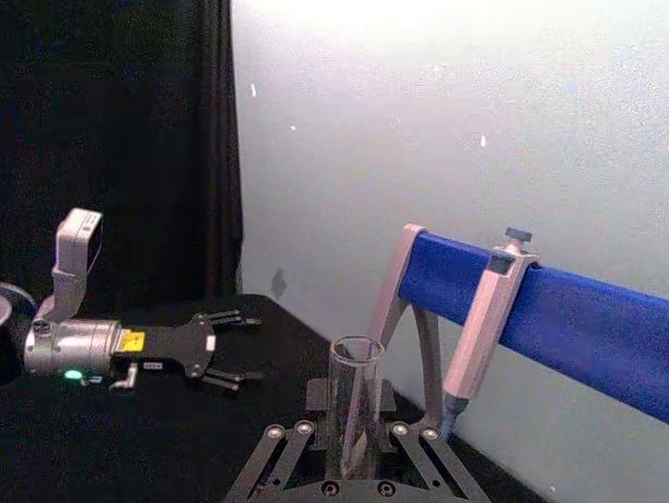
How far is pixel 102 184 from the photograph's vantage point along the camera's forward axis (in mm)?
923

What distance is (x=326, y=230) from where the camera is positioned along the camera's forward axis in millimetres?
771

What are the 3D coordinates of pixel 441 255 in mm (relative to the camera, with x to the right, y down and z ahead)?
(101, 4, 405)

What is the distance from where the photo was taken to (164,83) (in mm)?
954

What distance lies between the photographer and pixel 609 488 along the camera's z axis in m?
0.406

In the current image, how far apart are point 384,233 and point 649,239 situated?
341 millimetres

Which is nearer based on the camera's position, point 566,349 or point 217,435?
point 566,349

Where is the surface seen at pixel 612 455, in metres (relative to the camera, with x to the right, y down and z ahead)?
(0.260, 0.191, 0.400)

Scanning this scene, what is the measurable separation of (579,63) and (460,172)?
163 millimetres

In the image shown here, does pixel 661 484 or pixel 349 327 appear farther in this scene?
pixel 349 327

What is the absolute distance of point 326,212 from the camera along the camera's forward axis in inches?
30.08

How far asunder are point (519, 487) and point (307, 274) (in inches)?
19.88

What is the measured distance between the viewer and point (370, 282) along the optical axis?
68.3 cm

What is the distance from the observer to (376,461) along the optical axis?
0.136 metres

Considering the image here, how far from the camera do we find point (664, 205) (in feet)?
1.150

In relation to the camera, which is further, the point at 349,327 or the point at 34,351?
the point at 349,327

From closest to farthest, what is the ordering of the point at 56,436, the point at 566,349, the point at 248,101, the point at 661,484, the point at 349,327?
1. the point at 566,349
2. the point at 661,484
3. the point at 56,436
4. the point at 349,327
5. the point at 248,101

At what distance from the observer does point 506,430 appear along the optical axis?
1.617 feet

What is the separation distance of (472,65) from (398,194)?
191 millimetres

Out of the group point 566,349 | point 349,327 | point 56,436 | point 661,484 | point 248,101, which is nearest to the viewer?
point 566,349

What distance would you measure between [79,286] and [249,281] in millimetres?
718

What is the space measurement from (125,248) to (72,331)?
2.006ft

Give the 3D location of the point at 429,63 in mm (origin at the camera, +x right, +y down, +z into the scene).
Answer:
(118, -234, 537)
